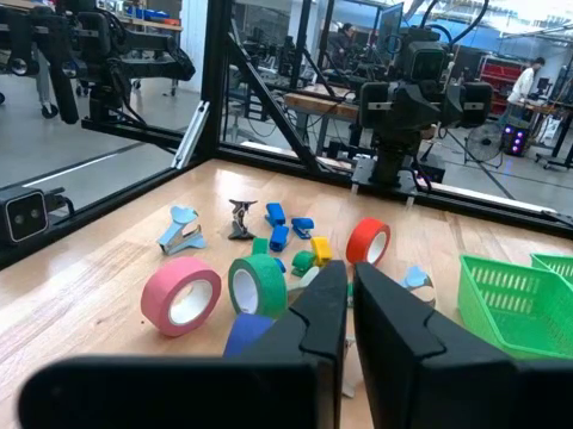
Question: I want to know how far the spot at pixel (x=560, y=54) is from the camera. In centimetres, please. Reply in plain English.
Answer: The camera is separated from the spot at pixel (x=560, y=54) by 379.7 cm.

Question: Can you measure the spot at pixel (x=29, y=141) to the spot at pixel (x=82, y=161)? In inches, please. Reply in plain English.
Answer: The Euclidean distance from the spot at pixel (x=29, y=141) to the spot at pixel (x=82, y=161) measures 22.3 in.

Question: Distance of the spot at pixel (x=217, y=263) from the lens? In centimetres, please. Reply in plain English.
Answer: The z-distance from the camera to the spot at pixel (x=217, y=263) is 43.8 cm.

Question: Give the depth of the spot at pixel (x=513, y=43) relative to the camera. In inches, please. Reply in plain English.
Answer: From the lens, the spot at pixel (x=513, y=43) is about 153.9 in away.

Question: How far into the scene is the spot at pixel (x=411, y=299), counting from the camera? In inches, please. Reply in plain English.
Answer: The distance from the camera to the spot at pixel (x=411, y=299) is 3.0 in.

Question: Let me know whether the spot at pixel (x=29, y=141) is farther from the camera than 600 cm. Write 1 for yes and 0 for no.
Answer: 0

